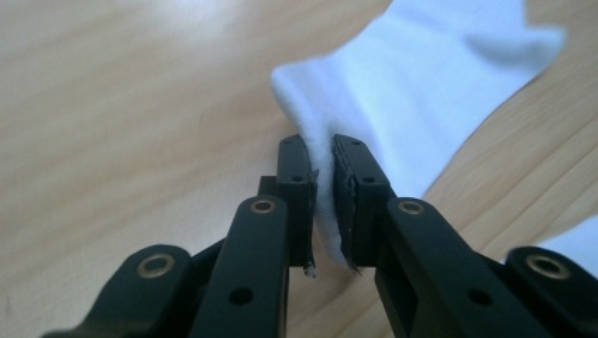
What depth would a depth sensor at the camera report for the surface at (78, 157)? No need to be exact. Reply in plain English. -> Somewhere near 6 inches.
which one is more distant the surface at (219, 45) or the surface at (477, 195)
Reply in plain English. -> It's the surface at (219, 45).
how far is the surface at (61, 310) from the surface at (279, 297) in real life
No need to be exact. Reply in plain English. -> It's about 5 inches.
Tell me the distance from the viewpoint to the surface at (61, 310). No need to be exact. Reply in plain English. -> It's 5 inches away.
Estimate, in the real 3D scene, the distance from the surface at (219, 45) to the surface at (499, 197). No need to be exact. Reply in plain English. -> approx 6 inches
